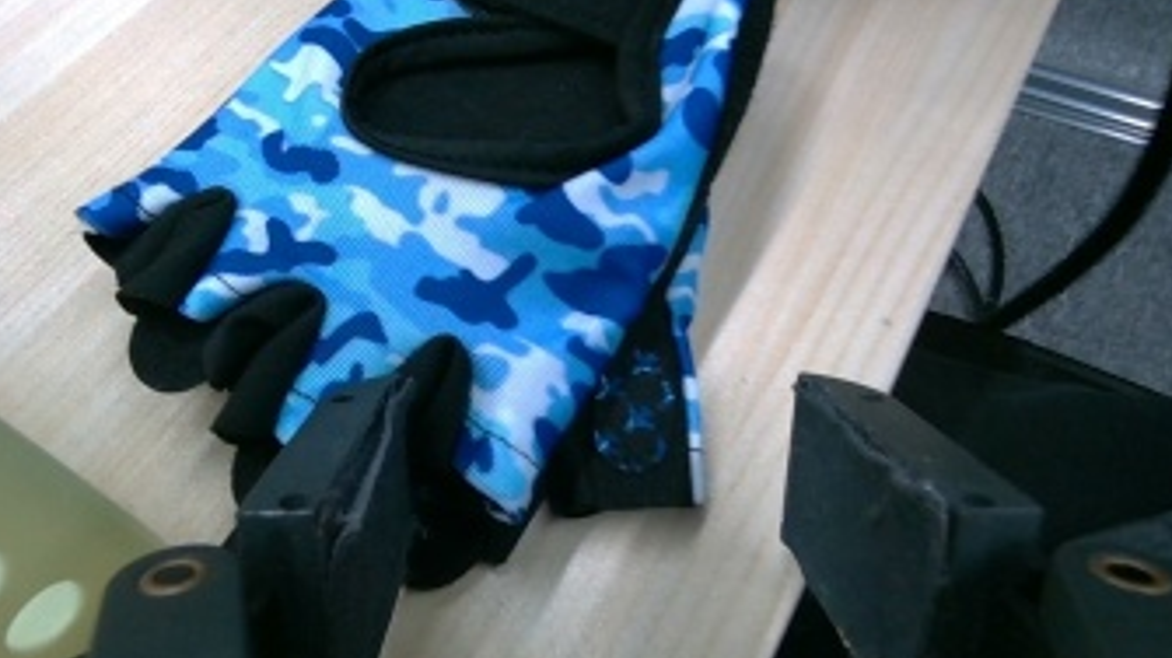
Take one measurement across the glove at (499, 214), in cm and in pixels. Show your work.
Real size ≈ 9.0 cm
Edge pixels: (169, 157), (697, 249)
Size in pixels = √((697 − 169)² + (249 − 157)²) = 536 px
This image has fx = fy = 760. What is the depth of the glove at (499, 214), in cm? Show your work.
Distance from the camera = focal length × real size / size in pixels = 760 × 9.0 / 536 = 12.8 cm
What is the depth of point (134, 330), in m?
0.13
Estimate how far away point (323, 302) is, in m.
0.12
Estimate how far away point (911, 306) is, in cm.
13.4
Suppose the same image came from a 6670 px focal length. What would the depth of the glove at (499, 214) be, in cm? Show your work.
Distance from the camera = focal length × real size / size in pixels = 6670 × 9.0 / 536 = 112.0 cm
